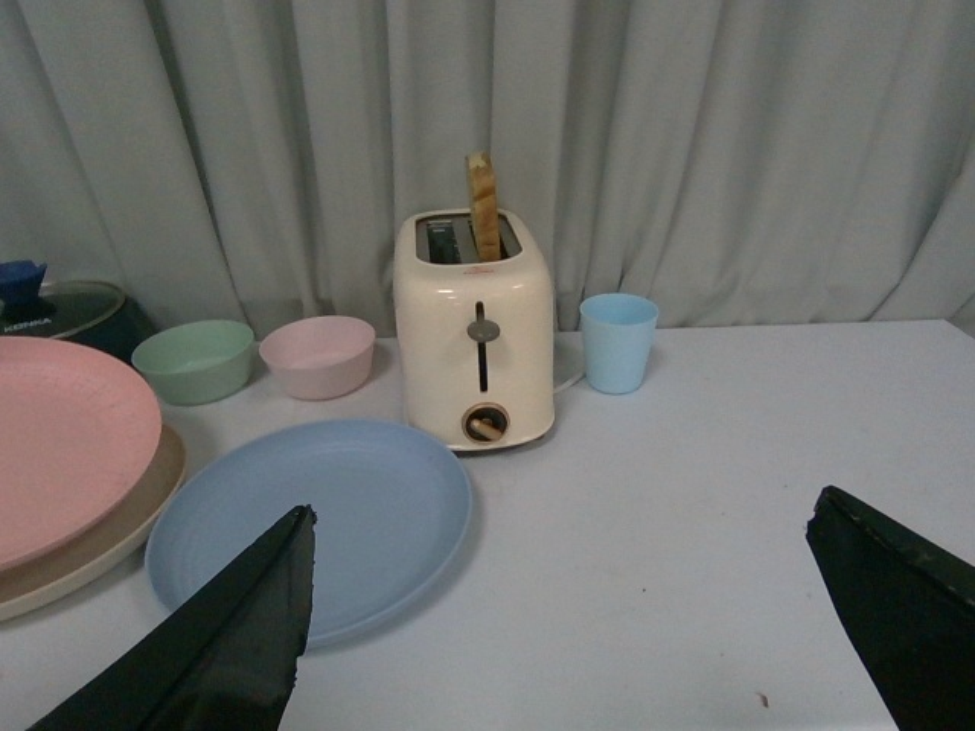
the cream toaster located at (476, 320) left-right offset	left 1.9 centimeters
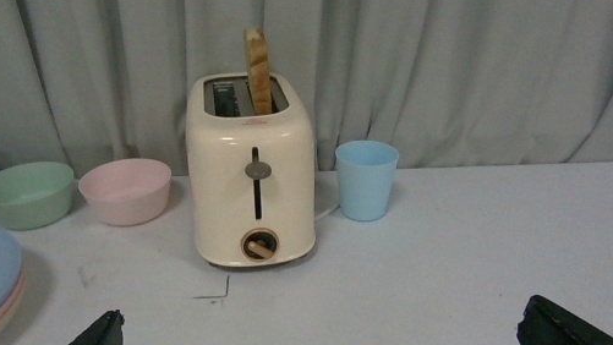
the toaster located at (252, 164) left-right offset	left 1.8 centimeters
